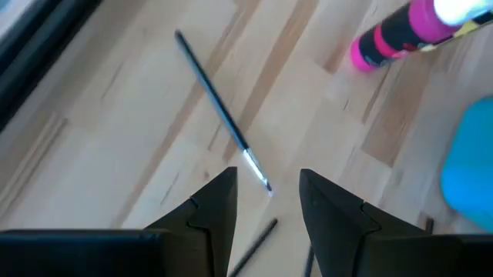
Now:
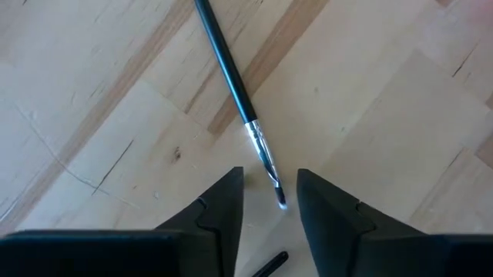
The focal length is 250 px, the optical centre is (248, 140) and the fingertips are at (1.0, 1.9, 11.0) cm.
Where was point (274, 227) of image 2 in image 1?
[266, 208]
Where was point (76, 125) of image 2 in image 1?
[144, 168]
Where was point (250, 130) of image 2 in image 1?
[246, 153]
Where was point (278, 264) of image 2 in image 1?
[271, 228]
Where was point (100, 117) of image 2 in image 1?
[158, 159]
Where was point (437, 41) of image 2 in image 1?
[333, 92]
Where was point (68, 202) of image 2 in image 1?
[145, 215]
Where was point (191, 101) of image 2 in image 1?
[210, 143]
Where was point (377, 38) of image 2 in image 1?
[304, 94]
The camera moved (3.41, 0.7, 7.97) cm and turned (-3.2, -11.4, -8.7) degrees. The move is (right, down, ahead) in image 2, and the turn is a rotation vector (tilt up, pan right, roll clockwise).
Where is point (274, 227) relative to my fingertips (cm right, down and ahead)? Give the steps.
In image 1: (266, 208)
Lens distortion: small
Without the rotation = (266, 208) rotated by (3.2, 11.4, 8.7) degrees = (307, 201)
Shift in x = 307 - 274 = 33 px
Pixels from centre = 307 - 248 = 59 px
Depth = (focal length * move right - pixels from centre * move ahead) / shift = (250 * 3.41 - 59 * 7.97) / 33 = (852.5 - 470.23) / 33 = 382.27 / 33 = 11.6 cm
Right of the camera = (x - centre x) * depth / focal length = (274 - 248) * 11.6 / 250 = 1.2 cm
Down from the camera = (y - centre y) * depth / focal length = (227 - 140) * 11.6 / 250 = 4.0 cm
From the fingertips = (right, down, depth) - fingertips = (1.2, 4.0, 11.6) - (1.0, 1.9, 11.0) = (0.2, 2.1, 0.6) cm
Is that point where the fingertips would close? no
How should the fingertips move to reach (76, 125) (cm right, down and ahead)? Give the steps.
In image 1: (144, 168)
Lens distortion: small
Without the rotation = (144, 168) rotated by (3.2, 11.4, 8.7) degrees = (197, 141)
Shift in x = 197 - 76 = 121 px
Pixels from centre = 197 - 248 = -51 px
Depth = (focal length * move right - pixels from centre * move ahead) / shift = (250 * 3.41 - (-51) * 7.97) / 121 = (852.5 - (-406.47)) / 121 = 1258.97 / 121 = 10.4 cm
Right of the camera = (x - centre x) * depth / focal length = (76 - 248) * 10.4 / 250 = -7.2 cm
Down from the camera = (y - centre y) * depth / focal length = (125 - 140) * 10.4 / 250 = -0.6 cm
From the fingertips = (right, down, depth) - fingertips = (-7.2, -0.6, 10.4) - (1.0, 1.9, 11.0) = (-8.2, -2.5, -0.6) cm
Is that point where the fingertips would close? no
